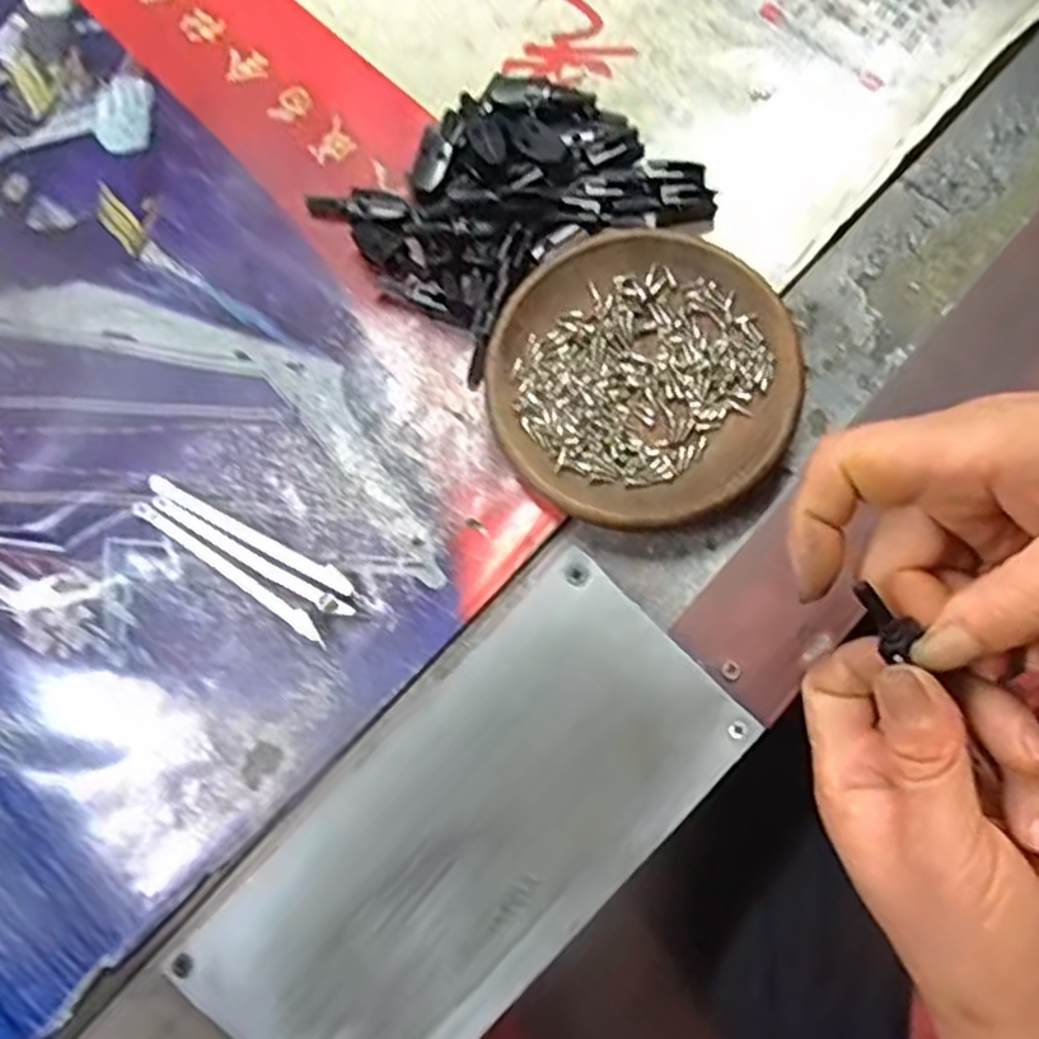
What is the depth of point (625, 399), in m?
0.311
